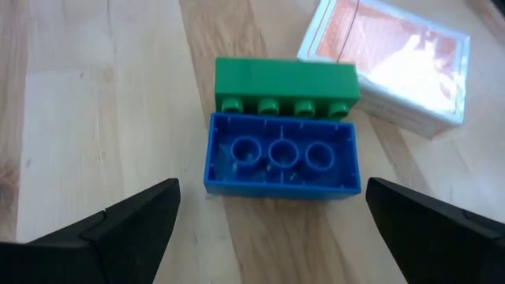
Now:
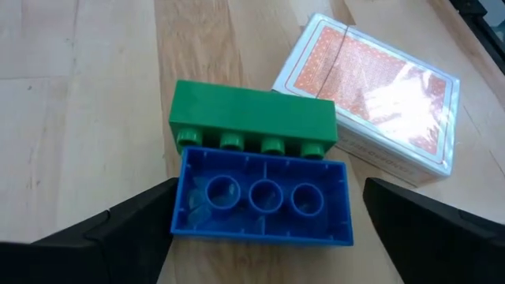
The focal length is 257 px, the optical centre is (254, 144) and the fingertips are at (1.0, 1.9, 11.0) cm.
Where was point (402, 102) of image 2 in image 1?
[414, 63]
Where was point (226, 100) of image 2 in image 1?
[261, 71]
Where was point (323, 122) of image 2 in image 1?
[347, 83]
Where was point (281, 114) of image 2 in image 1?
[310, 79]
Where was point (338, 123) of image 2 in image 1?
[359, 83]
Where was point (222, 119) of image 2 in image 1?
[259, 87]
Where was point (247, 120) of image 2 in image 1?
[280, 87]
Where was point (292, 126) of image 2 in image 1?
[320, 89]
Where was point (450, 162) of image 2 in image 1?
[462, 112]
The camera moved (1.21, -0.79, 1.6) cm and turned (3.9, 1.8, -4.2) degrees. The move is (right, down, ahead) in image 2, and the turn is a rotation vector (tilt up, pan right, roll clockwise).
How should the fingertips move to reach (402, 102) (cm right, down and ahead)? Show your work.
In image 1: (414, 63)
Lens distortion: small
With the camera's turn undone = (414, 63) rotated by (-3.9, -1.8, 4.2) degrees = (405, 94)
Parallax in y = 94 - 102 = -8 px, too small to triangulate
Estimated depth ≈ 12.8 cm
Right of the camera = (x - centre x) · depth / focal length = (402 - 254) · 12.8 / 257 = 7.4 cm
Down from the camera = (y - centre y) · depth / focal length = (102 - 144) · 12.8 / 257 = -2.1 cm
From the fingertips = (right, down, depth) - fingertips = (7.4, -2.1, 12.8) - (1.0, 1.9, 11.0) = (6.4, -4.0, 1.8) cm
Between the fingers? no
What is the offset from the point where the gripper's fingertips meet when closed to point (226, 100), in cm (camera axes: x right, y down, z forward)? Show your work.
In image 1: (261, 71)
Lens distortion: small
With the camera's turn undone = (261, 71) rotated by (-3.9, -1.8, 4.2) degrees = (257, 90)
Parallax in x = 257 - 226 = 31 px
Pixels from centre = 257 - 254 = 3 px
Depth = (focal length · move right - pixels from centre · move ahead) / parallax = (257 · 1.21 - 3 · 1.6) / 31 = (310.97 - 4.8) / 31 = 306.17 / 31 = 9.9 cm
Right of the camera = (x - centre x) · depth / focal length = (226 - 254) · 9.9 / 257 = -1.1 cm
Down from the camera = (y - centre y) · depth / focal length = (100 - 144) · 9.9 / 257 = -1.7 cm
From the fingertips = (right, down, depth) - fingertips = (-1.1, -1.7, 9.9) - (1.0, 1.9, 11.0) = (-2.1, -3.6, -1.1) cm
Between the fingers? no
